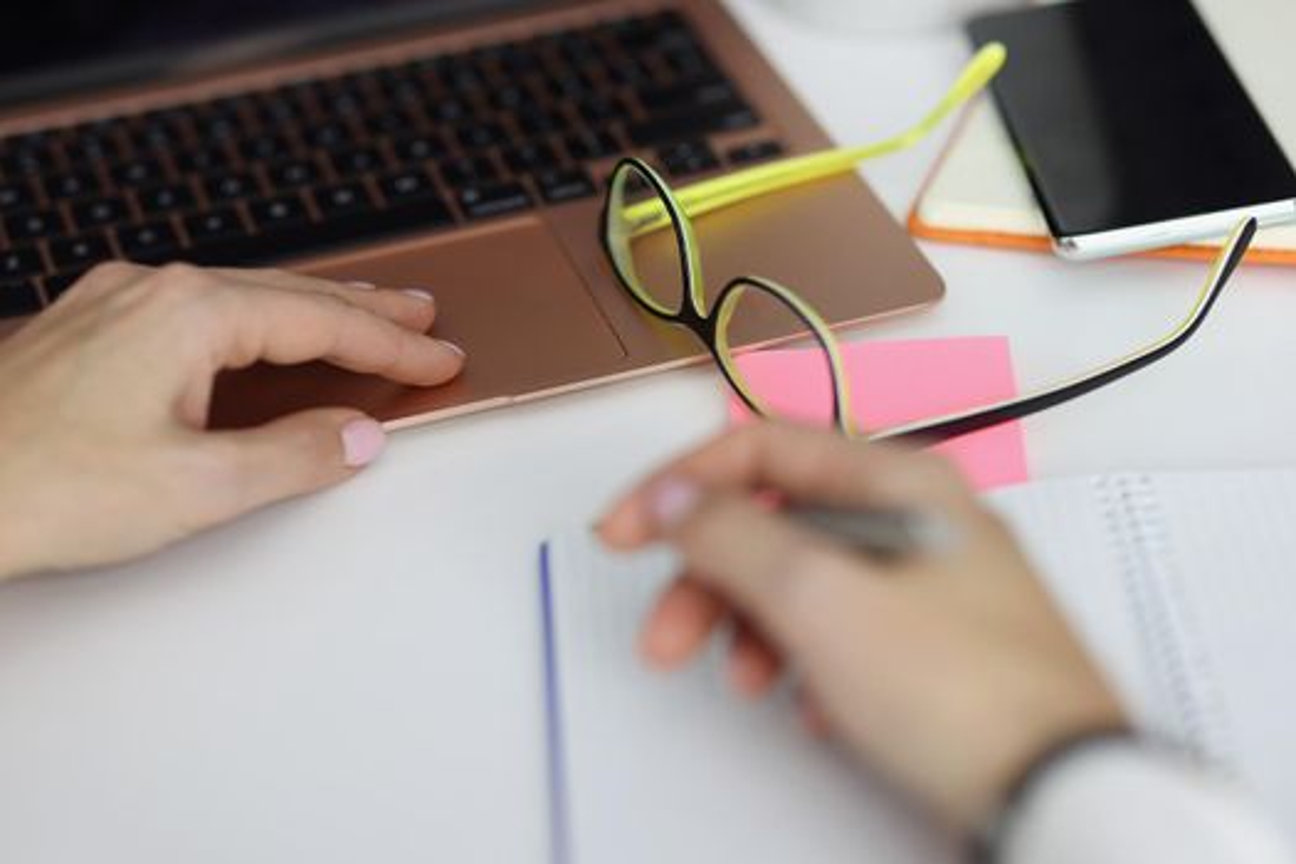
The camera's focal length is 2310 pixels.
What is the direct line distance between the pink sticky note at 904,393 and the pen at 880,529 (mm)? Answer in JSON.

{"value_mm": 132}

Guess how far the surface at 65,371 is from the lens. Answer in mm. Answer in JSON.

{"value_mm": 582}

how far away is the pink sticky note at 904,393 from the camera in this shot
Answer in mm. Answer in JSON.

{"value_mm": 612}

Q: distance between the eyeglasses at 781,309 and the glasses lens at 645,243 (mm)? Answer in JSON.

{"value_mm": 49}

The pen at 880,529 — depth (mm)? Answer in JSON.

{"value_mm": 485}

